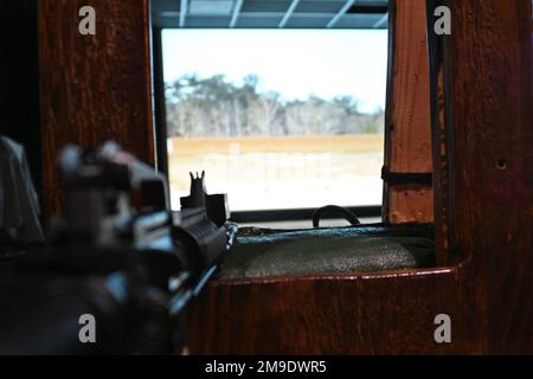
A straight line from the green padded sandbag @ 328,250 to the black strap @ 406,178 would be 48.1cm long.
The distance from the camera to the green padded sandbag is 115.4cm.
The spot at pixel 106,122 and the spot at pixel 325,256 sit about 34.8cm from each other.
The straight-line distance between the spot at pixel 473,26 and the spot at pixel 120,175 is 56.5cm.
